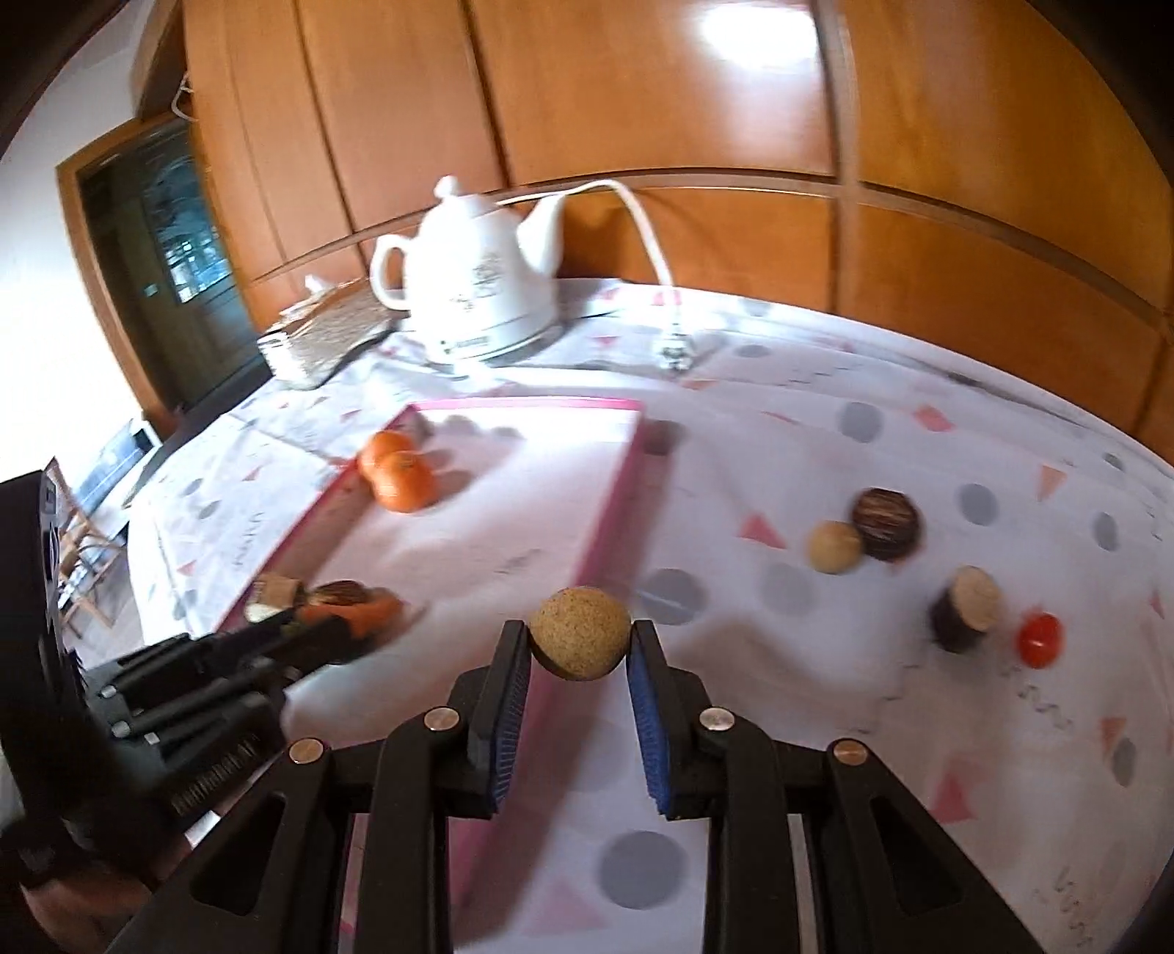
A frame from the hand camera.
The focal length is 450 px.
The width across the tan round fruit at <580, 635> works out to 0.025 m.
In this photo, of the tan round fruit at <580, 635> and the small tan ball at <833, 547>, the one closer to the camera is the tan round fruit.
The range from the camera to the dark round fruit at <887, 514> is 0.190 m.
